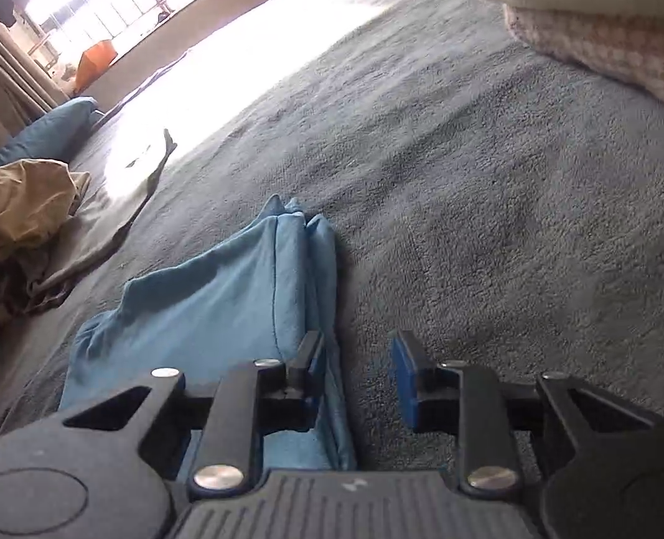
Input: distance camera the point at x=215, y=188
Answer in a sentence.
Output: The distance between the lens and the point at x=215, y=188 is 44.8 cm.
Input: How much farther into the scene does the point at x=81, y=103 lie than the point at x=124, y=122? Answer in a sentence.
Output: The point at x=81, y=103 is farther from the camera than the point at x=124, y=122 by 33.5 cm.
Input: Quick sanity check: the point at x=14, y=350 more than 90 cm out from the camera? Yes or no?
Output: No.
